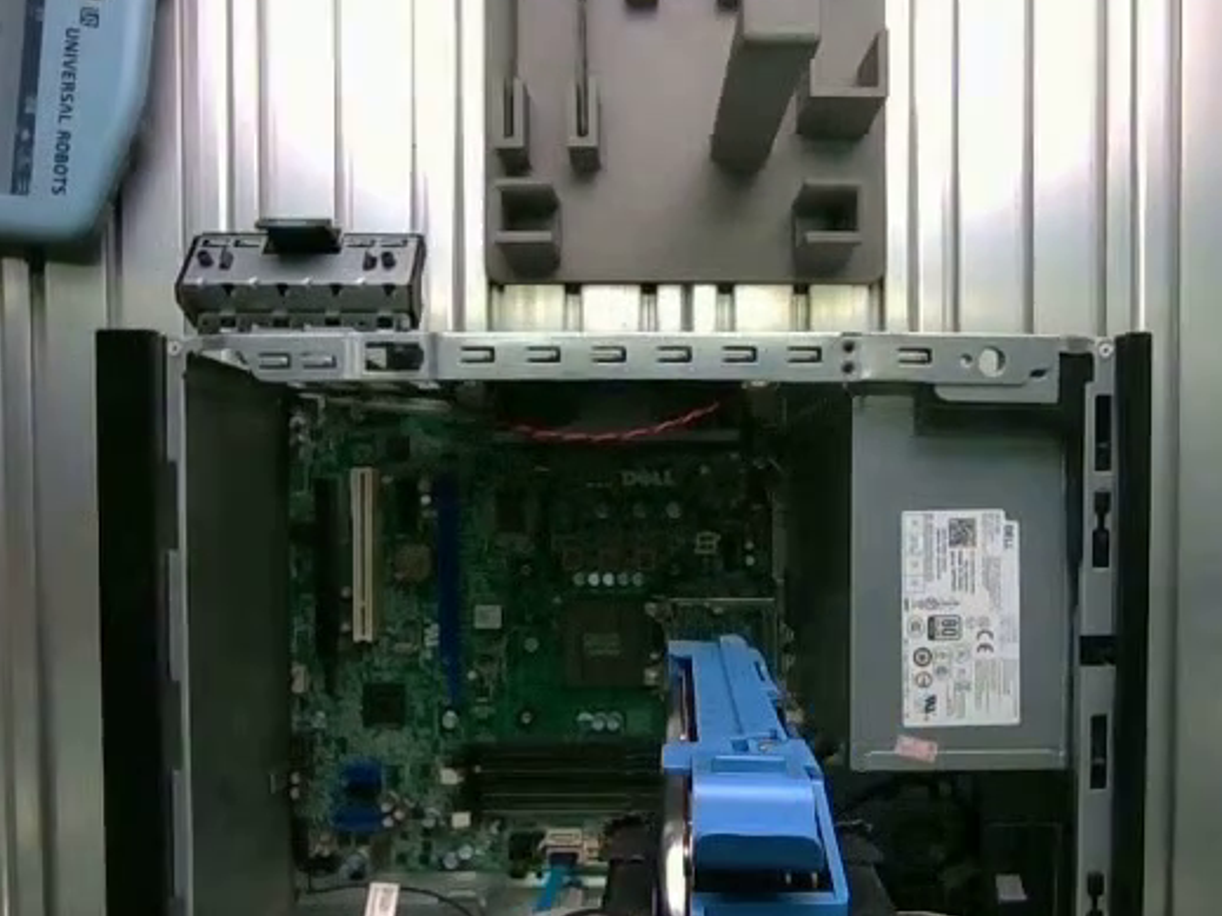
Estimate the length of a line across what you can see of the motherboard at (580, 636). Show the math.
Physical size ≈ 24.4 cm
Endpoints: (293, 636), (780, 636)
Size in pixels = 780 − 293 = 487 px
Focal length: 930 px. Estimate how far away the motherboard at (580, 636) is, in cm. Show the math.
Distance from the camera = focal length × physical size ÷ size in pixels = 930 × 24.4 ÷ 487 = 46.6 cm
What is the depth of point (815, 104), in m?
0.445
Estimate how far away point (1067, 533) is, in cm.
32.9
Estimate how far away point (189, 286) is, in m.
0.346
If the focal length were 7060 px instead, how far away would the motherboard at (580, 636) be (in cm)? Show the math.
Distance from the camera = focal length × physical size ÷ size in pixels = 7060 × 24.4 ÷ 487 = 353.7 cm
